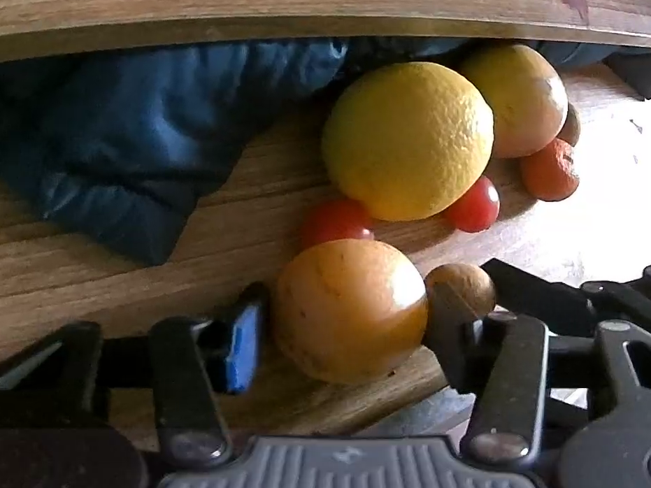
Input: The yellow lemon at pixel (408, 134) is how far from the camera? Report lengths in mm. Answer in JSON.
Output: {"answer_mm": 164}
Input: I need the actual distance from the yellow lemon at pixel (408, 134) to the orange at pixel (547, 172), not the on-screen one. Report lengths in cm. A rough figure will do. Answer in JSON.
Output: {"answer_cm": 10}
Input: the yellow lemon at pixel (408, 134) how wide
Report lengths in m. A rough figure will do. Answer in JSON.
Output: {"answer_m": 0.05}
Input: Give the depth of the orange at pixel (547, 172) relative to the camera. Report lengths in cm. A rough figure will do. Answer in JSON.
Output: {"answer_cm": 23}
